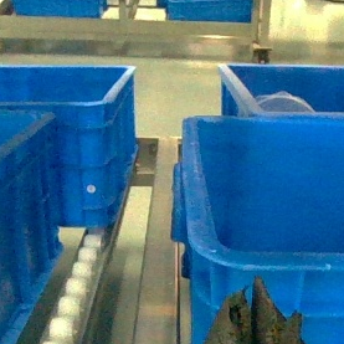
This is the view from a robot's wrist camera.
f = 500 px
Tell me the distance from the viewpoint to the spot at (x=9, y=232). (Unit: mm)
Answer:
444 mm.
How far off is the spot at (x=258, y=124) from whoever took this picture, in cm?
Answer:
53.9 cm.
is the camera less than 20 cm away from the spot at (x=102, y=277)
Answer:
No.
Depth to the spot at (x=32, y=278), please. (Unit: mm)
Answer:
507 mm.
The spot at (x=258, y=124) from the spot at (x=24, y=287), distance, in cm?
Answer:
29.0 cm.
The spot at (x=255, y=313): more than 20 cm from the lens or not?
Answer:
No.
